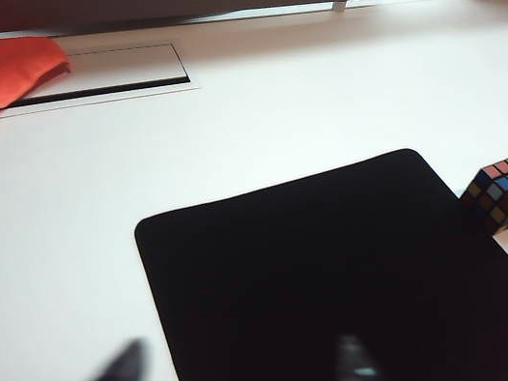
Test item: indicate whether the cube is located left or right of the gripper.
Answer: right
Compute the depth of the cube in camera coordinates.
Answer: 47 cm
